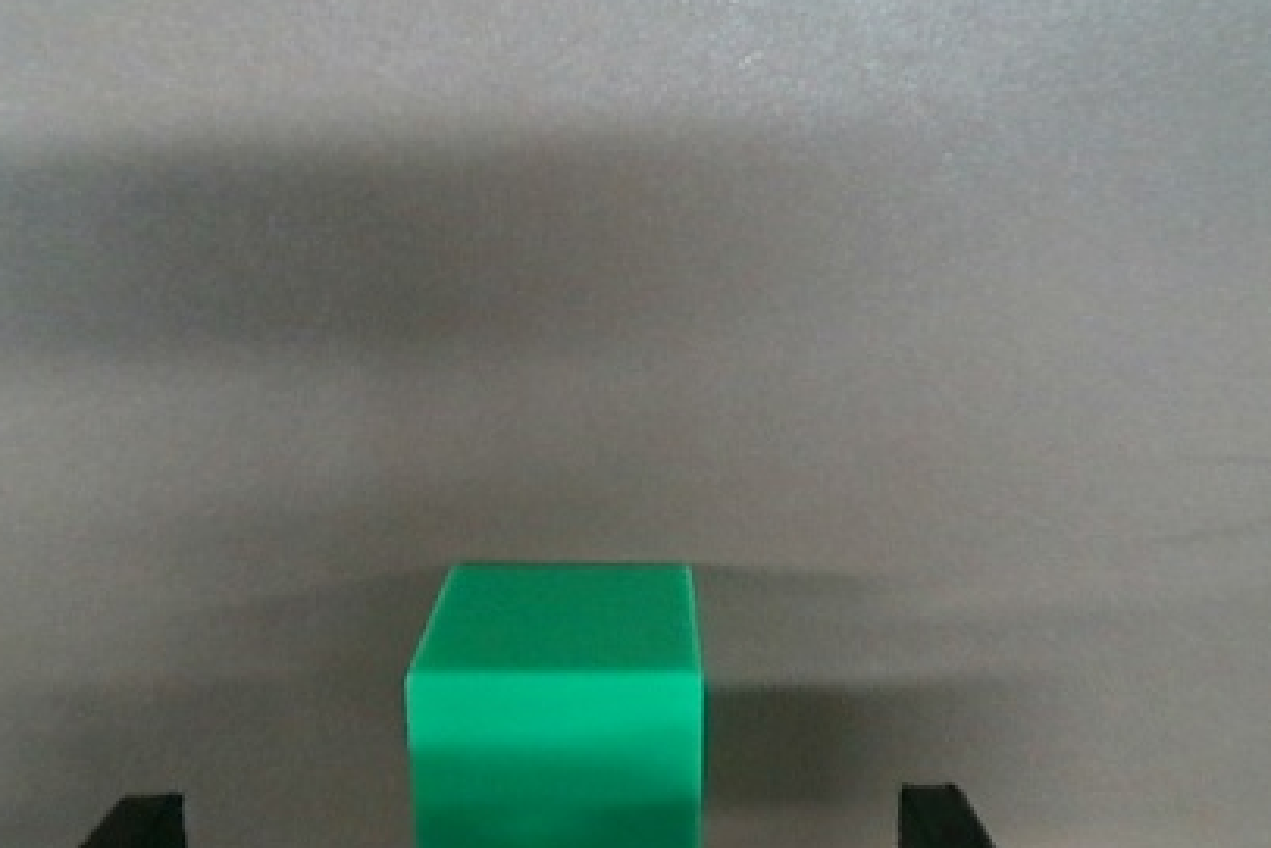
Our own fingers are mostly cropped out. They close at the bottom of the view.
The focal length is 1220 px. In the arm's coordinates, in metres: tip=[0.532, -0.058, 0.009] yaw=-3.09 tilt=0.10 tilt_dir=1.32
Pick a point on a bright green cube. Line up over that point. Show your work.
Bright green cube: pixel (555, 793)
Where the gripper would land: (544, 811)
Error right in the picture ≈ 0.003 m
Error up in the picture ≈ 0.013 m
Picture right, in the arm's axes = (cos(yaw), sin(yaw)) = (cos(-3.09), sin(-3.09)) = (-0.999, -0.052)
Picture up, in the arm's axes = (-sin(yaw), cos(yaw)) = (0.052, -0.999)
Move = error right * picture right + error up * picture up = 0.003 * (-0.999, -0.052) + 0.013 * (0.052, -0.999) = (-0.002, -0.013) m
Goal = tip + move = (0.532, -0.058) + (-0.002, -0.013) = (0.530, -0.071) m
Length of the move = sqrt((-0.002)^2 + (-0.013)^2) = 0.013 m
Lined up to begin with (within 0.02 m)? 0.013 < 0.02, so yes
